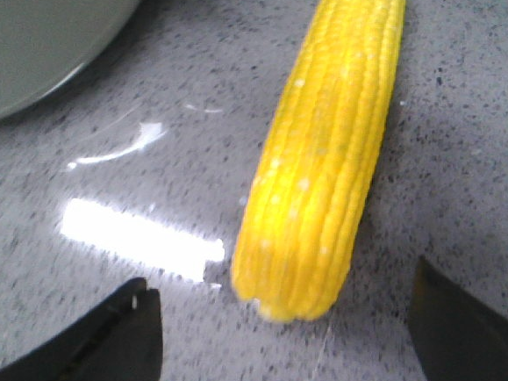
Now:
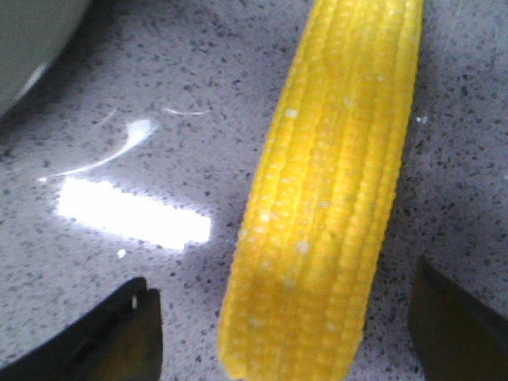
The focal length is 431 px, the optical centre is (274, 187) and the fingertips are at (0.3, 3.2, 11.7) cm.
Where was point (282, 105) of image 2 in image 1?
[292, 78]
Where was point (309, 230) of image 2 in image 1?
[310, 171]
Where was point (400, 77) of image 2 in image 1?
[385, 58]
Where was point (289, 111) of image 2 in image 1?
[297, 81]
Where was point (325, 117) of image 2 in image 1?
[325, 84]
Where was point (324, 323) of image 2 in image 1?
[319, 247]
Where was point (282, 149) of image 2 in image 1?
[291, 111]
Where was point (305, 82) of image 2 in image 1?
[311, 59]
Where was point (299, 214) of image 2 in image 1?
[302, 158]
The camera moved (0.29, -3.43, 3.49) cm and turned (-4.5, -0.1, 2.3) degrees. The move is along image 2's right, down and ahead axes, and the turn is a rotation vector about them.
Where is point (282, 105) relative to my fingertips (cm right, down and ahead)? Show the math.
Match in image 1: (292, 78)
Lens distortion: small
Corrected for the turn = (292, 78) rotated by (4.5, 0.1, -2.3) degrees = (288, 41)
Parallax in y = 41 - 105 = -64 px
Pixels from centre = 41 - 187 = -146 px
Depth = (focal length * move down - pixels from centre * move ahead) / parallax = (431 * (-3.43) - (-146) * 3.49) / (-64) = (-1478.33 - (-509.54)) / (-64) = -968.79 / (-64) = 15.1 cm
Right of the camera = (x - centre x) * depth / focal length = (282 - 274) * 15.1 / 431 = 0.3 cm
Down from the camera = (y - centre y) * depth / focal length = (105 - 187) * 15.1 / 431 = -2.9 cm
From the fingertips = (right, down, depth) - fingertips = (0.3, -2.9, 15.1) - (0.3, 3.2, 11.7) = (0.0, -6.1, 3.4) cm
Between the fingers? no
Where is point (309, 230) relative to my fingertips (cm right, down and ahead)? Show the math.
Match in image 1: (310, 171)
Lens distortion: small
Corrected for the turn = (310, 171) rotated by (4.5, 0.1, -2.3) degrees = (310, 135)
Parallax in y = 135 - 230 = -95 px
Pixels from centre = 135 - 187 = -52 px
Depth = (focal length * move down - pixels from centre * move ahead) / parallax = (431 * (-3.43) - (-52) * 3.49) / (-95) = (-1478.33 - (-181.48)) / (-95) = -1296.85 / (-95) = 13.7 cm
Right of the camera = (x - centre x) * depth / focal length = (309 - 274) * 13.7 / 431 = 1.1 cm
Down from the camera = (y - centre y) * depth / focal length = (230 - 187) * 13.7 / 431 = 1.4 cm
From the fingertips = (right, down, depth) - fingertips = (1.1, 1.4, 13.7) - (0.3, 3.2, 11.7) = (0.8, -1.8, 2.0) cm
Between the fingers? no
